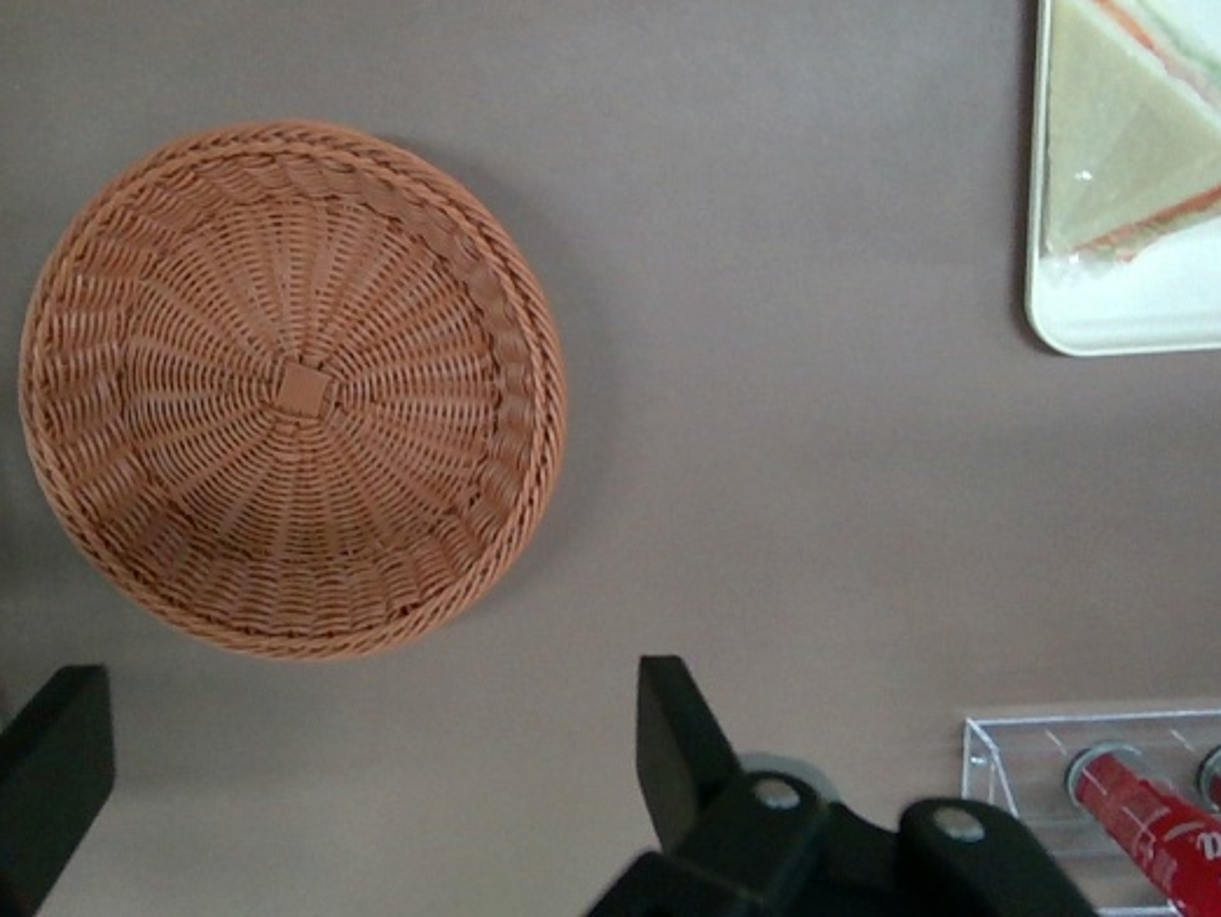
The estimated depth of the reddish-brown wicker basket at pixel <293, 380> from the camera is 51.6 centimeters.
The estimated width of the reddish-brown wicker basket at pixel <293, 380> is 28.9 centimeters.
